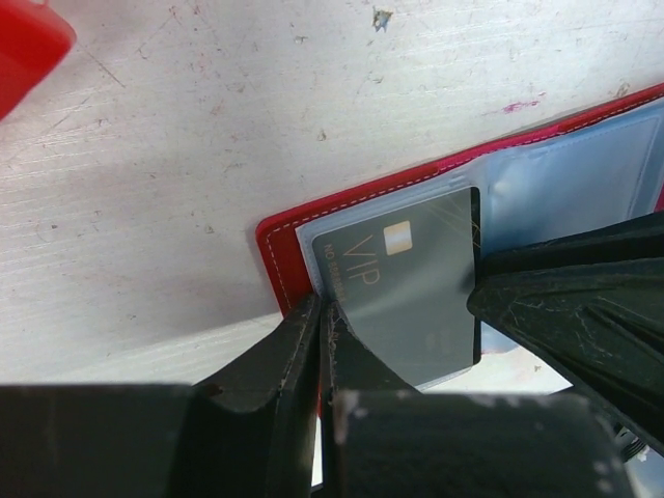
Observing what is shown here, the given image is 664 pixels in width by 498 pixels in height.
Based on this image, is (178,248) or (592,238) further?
(592,238)

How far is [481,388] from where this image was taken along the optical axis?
0.240 meters

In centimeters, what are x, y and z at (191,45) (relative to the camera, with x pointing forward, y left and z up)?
(9.6, 3.0, 4.4)

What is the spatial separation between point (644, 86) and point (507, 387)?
166 millimetres

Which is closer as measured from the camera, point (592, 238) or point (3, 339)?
point (3, 339)

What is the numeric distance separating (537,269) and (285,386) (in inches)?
4.40

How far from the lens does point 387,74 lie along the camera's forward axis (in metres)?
0.116

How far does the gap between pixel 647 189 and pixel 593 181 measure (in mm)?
30

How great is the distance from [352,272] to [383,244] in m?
0.013

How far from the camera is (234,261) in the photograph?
13.4cm

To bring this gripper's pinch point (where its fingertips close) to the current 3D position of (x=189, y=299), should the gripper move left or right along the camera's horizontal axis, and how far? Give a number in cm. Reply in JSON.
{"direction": "left", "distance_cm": 3.9}

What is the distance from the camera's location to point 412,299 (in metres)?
0.159

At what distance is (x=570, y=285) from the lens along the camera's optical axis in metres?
0.131

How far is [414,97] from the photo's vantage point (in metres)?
0.123

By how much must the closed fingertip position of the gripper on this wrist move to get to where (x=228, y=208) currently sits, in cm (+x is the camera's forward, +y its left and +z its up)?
(-2.7, 2.4, 3.0)

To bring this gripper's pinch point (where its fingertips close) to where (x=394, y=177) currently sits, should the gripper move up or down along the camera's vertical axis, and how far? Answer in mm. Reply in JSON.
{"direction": "up", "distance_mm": 40}

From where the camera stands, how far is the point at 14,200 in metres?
0.102

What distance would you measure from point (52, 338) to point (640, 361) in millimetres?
171

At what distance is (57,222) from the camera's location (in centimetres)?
10.8

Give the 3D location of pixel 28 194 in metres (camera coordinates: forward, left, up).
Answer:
(0.102, 0.069, 0.012)

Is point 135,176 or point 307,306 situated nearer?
point 135,176

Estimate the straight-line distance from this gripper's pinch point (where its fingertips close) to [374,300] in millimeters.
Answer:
19

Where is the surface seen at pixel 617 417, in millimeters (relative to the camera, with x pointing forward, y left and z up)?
(134, -87, -51)

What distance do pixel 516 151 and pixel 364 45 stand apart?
0.064 m

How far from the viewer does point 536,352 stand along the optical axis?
145 millimetres
